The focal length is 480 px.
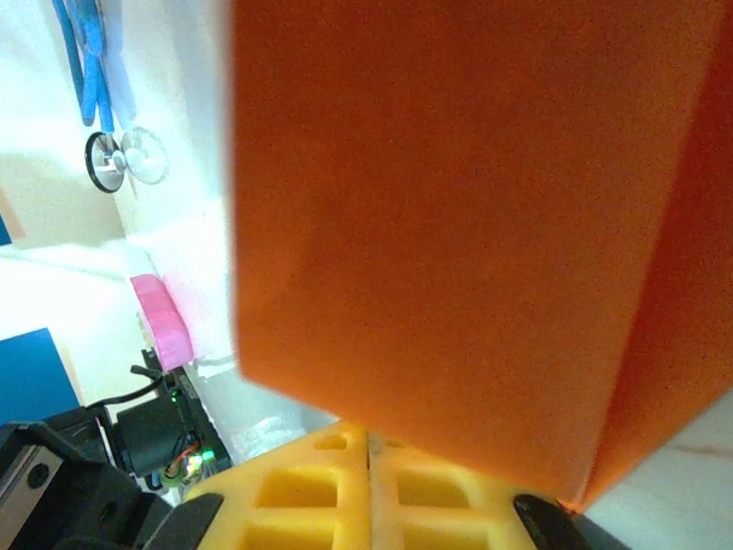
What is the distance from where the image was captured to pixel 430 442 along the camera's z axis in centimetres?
6.8

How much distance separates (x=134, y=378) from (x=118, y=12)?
0.63 metres

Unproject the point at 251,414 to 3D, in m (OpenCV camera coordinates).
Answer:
(-0.057, 0.069, 0.234)

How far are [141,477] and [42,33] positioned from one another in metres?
0.51

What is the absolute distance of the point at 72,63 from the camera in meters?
0.42

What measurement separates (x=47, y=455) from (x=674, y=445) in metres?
0.14

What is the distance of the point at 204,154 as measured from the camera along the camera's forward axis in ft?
0.54

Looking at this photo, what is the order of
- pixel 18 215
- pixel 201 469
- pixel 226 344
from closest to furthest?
pixel 226 344 → pixel 201 469 → pixel 18 215

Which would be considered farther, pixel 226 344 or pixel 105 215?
pixel 105 215

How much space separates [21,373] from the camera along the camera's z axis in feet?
2.07

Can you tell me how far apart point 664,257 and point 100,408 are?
1.532 feet

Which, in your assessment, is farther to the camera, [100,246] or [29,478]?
[100,246]

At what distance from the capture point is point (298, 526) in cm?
5.9

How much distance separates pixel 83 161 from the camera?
599 mm

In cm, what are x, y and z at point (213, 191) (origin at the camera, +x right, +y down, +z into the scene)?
(-5.4, -3.0, 16.7)

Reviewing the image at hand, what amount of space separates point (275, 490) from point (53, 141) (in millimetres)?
656

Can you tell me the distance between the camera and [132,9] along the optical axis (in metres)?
0.20

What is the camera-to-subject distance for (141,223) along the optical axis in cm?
40.5

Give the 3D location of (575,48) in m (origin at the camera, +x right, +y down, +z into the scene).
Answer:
(0.018, -0.019, 0.040)

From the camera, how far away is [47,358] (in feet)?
2.12

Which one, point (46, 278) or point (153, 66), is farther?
point (46, 278)

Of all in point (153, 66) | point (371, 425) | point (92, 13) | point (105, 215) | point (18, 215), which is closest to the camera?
point (371, 425)

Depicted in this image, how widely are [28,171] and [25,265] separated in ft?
0.40
